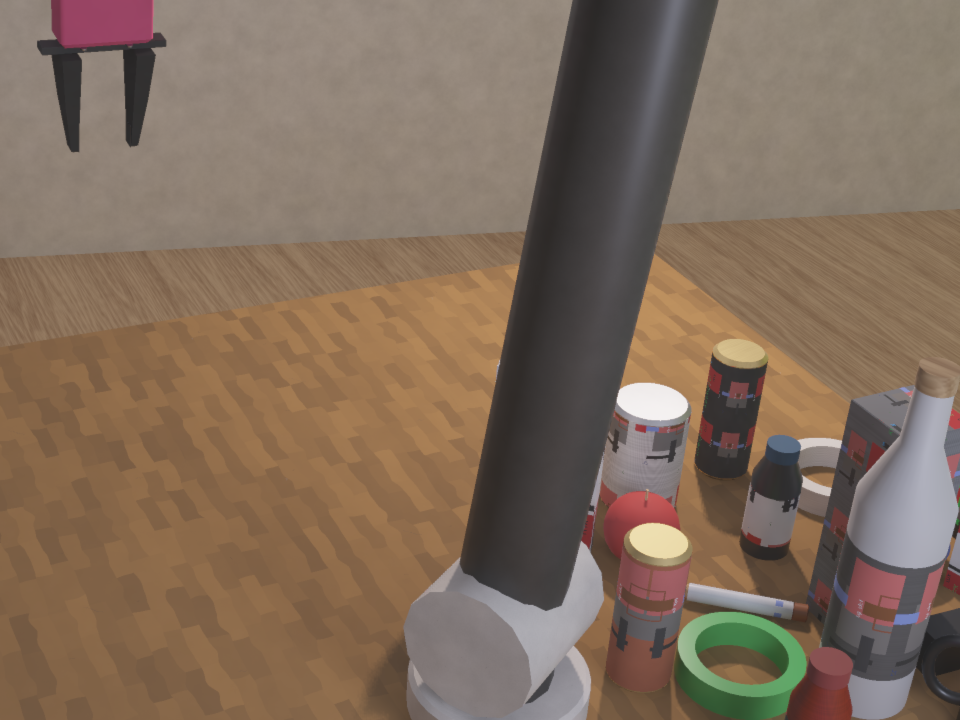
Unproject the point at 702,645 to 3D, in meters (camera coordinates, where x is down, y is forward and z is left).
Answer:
(0.237, 1.256, -0.184)

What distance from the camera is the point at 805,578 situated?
4.450ft

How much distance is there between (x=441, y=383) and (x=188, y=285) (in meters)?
2.146

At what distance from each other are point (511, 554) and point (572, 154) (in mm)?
303

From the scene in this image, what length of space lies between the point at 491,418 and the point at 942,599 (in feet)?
1.748

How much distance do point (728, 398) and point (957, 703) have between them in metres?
0.366

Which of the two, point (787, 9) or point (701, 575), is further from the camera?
point (787, 9)

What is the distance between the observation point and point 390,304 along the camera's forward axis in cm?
175.9

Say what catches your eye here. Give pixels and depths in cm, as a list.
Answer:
- marker (747,602): 130.0 cm

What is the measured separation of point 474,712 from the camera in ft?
3.662

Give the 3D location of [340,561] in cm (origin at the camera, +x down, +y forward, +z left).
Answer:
(17.7, 133.0, 12.3)

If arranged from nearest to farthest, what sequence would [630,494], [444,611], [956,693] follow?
1. [444,611]
2. [956,693]
3. [630,494]

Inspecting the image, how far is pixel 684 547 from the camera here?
115.7 centimetres

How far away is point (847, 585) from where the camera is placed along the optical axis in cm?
116.4

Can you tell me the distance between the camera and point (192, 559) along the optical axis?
1.318 metres

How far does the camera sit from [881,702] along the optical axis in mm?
1193

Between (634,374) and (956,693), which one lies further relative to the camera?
(634,374)

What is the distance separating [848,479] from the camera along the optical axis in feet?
4.055
